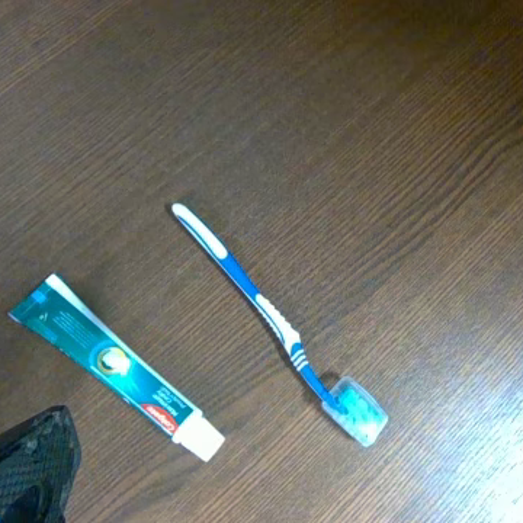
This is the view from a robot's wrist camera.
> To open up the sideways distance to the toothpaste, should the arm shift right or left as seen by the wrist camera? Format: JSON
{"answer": "right"}
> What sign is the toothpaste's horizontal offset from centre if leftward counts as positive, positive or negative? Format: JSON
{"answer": "positive"}
